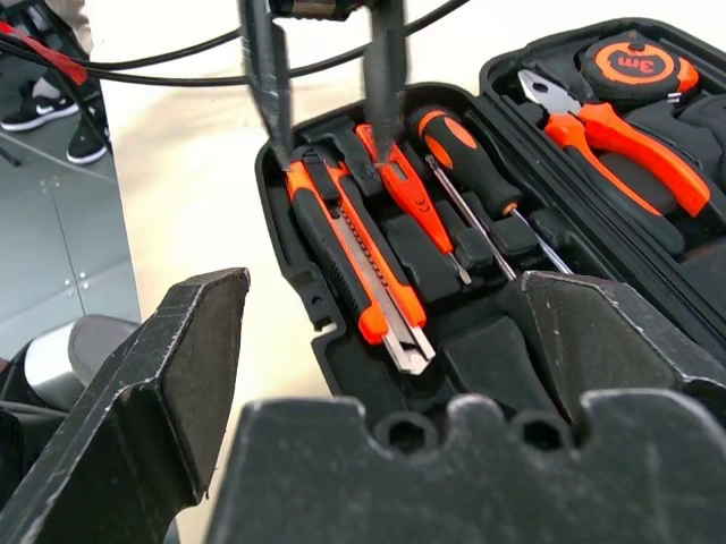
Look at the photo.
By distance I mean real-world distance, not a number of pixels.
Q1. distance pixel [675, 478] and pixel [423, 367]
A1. Roughly 142 mm.

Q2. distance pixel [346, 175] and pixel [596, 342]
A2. Roughly 198 mm.

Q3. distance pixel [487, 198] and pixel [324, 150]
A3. Roughly 101 mm.

